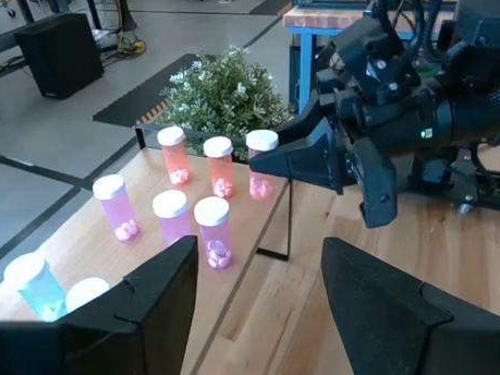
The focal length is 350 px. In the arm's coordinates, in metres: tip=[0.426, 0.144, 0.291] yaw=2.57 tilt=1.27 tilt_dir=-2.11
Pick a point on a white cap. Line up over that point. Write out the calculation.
White cap: pixel (211, 210)
Going straight down, the gripper lands: below the image
Offset right in the image ≈ -0.036 m
Offset up in the image ≈ 0.130 m
Image right, in the arm's axes = (cos(yaw), sin(yaw)) = (cos(2.57), sin(2.57)) = (-0.841, 0.541)
Image up, in the arm's axes = (-sin(yaw), cos(yaw)) = (-0.541, -0.841)
Move = offset right × image right + offset up × image up = -0.036 × (-0.841, 0.541) + 0.130 × (-0.541, -0.841) = (-0.040, -0.129) m
Target = tip + move = (0.426, 0.144) + (-0.040, -0.129) = (0.386, 0.015) m
Length of the move = √((-0.040)² + (-0.129)²) = 0.135 m
Already lined up (within 0.02 m)? 0.135 ≥ 0.02, so no
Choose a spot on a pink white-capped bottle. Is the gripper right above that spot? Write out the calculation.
Pink white-capped bottle: pixel (170, 135)
Going straight down, the gripper lands: below the image
Offset right in the image ≈ -0.085 m
Offset up in the image ≈ 0.249 m
Image right, in the arm's axes = (cos(yaw), sin(yaw)) = (cos(2.57), sin(2.57)) = (-0.841, 0.541)
Image up, in the arm's axes = (-sin(yaw), cos(yaw)) = (-0.541, -0.841)
Move = offset right × image right + offset up × image up = -0.085 × (-0.841, 0.541) + 0.249 × (-0.541, -0.841) = (-0.063, -0.255) m
Target = tip + move = (0.426, 0.144) + (-0.063, -0.255) = (0.363, -0.111) m
Length of the move = √((-0.063)² + (-0.255)²) = 0.263 m
Lined up (within 0.02 m)? 0.263 ≥ 0.02, so no
